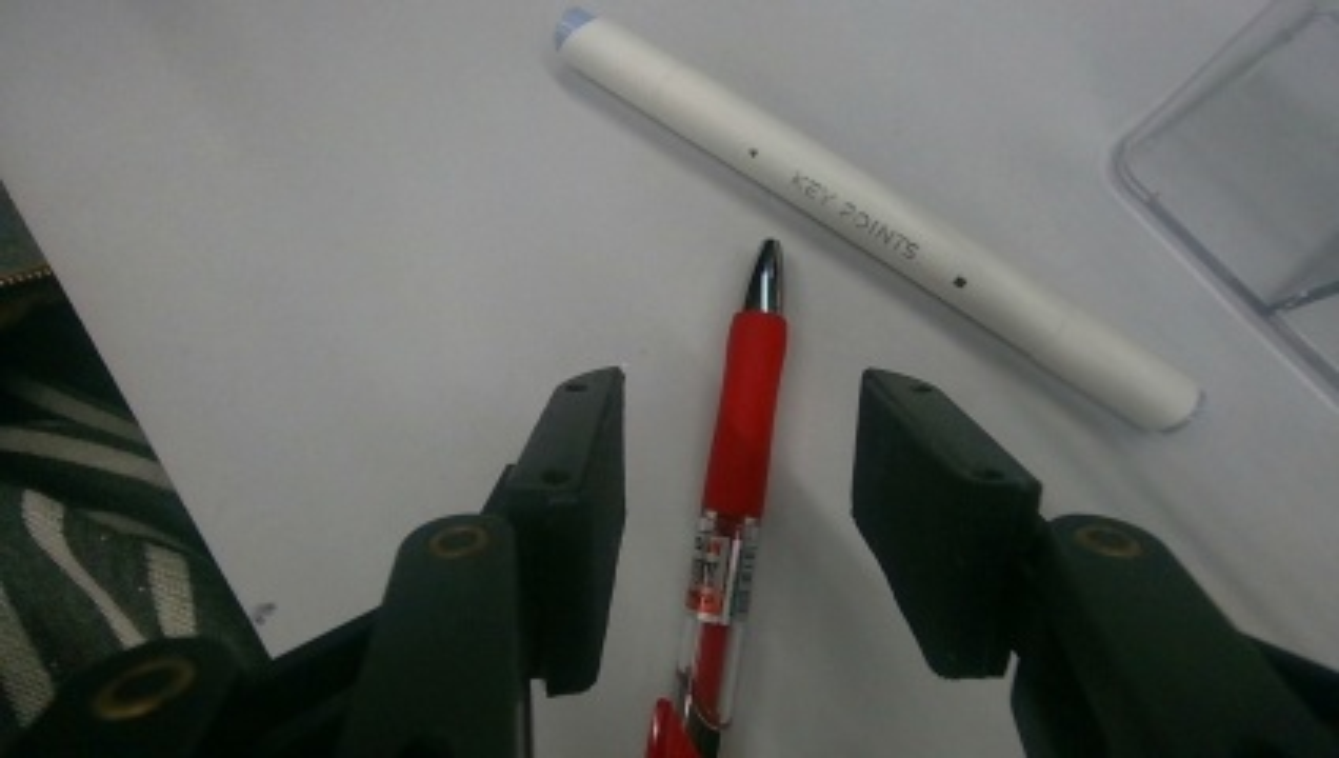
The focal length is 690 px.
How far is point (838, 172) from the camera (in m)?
0.13
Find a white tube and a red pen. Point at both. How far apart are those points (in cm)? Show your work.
White tube: at (1065, 339), depth ~ 12.5 cm
Red pen: at (756, 348), depth ~ 13.1 cm
Gap across the image ~ 5.6 cm
Depth gap = 13.1 - 12.5 = 0.6 cm
Total distance = sqrt(gap across the image**2 + depth gap**2) = sqrt(5.6**2 + 0.6**2) = 5.6 cm
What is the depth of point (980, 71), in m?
0.15
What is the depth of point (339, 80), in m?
0.16
